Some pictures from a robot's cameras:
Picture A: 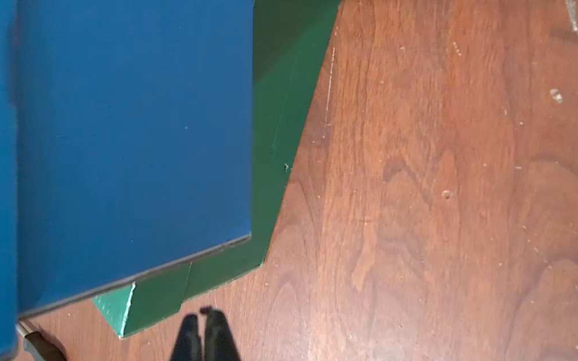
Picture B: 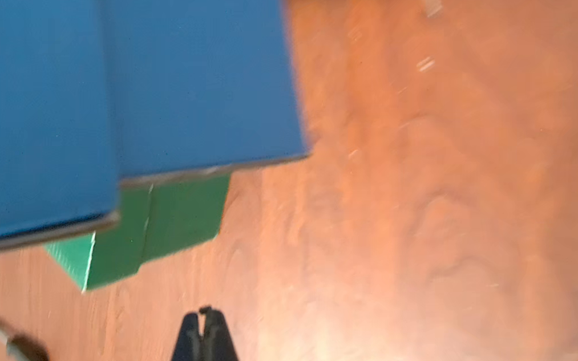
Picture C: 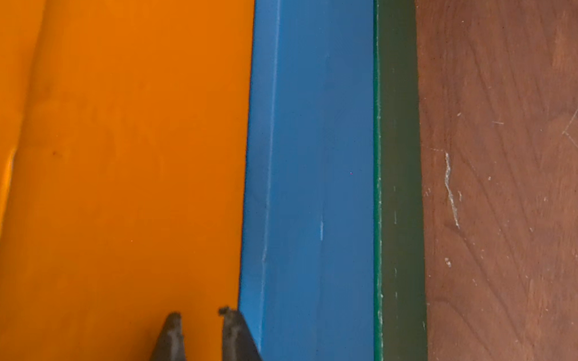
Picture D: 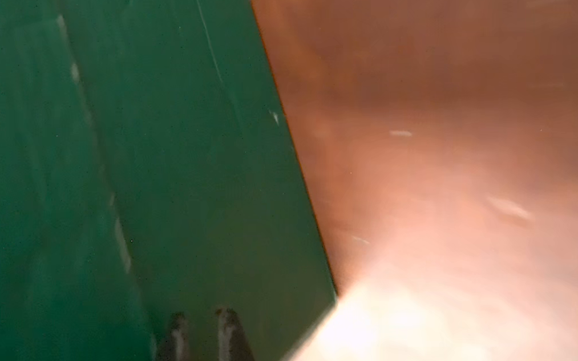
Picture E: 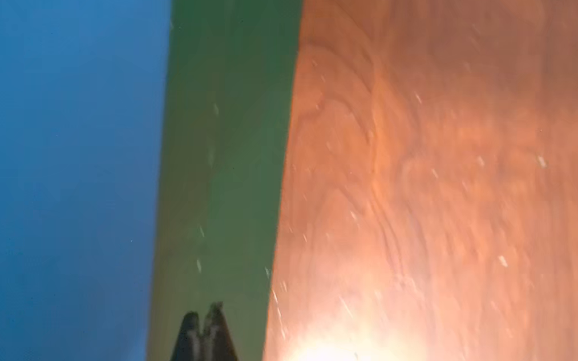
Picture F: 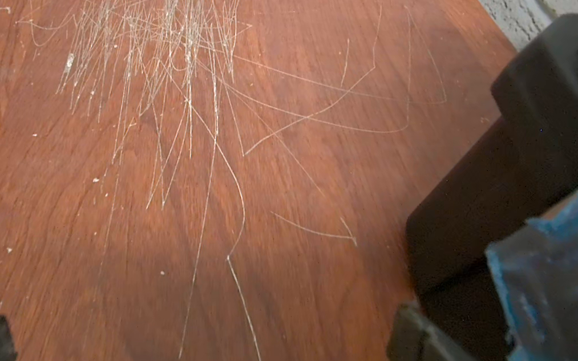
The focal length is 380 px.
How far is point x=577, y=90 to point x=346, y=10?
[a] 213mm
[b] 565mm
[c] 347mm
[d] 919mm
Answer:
a
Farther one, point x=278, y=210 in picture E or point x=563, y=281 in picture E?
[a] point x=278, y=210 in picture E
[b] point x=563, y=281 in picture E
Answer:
a
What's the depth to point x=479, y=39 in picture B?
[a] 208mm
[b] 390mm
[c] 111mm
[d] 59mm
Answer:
a
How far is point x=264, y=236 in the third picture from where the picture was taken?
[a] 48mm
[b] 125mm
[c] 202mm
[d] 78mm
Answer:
b
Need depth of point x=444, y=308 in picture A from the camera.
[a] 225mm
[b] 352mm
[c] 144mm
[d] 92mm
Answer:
a
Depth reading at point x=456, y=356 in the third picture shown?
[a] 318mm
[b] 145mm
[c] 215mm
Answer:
a
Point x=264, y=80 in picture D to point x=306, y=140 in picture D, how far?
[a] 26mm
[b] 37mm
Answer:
a
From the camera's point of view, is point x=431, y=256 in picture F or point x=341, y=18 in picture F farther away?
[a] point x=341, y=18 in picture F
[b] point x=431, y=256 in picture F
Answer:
a
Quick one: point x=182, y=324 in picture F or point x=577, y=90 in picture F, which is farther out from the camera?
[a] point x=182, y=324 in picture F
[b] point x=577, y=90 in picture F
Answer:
a
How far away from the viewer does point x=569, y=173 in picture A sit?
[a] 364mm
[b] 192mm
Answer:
b
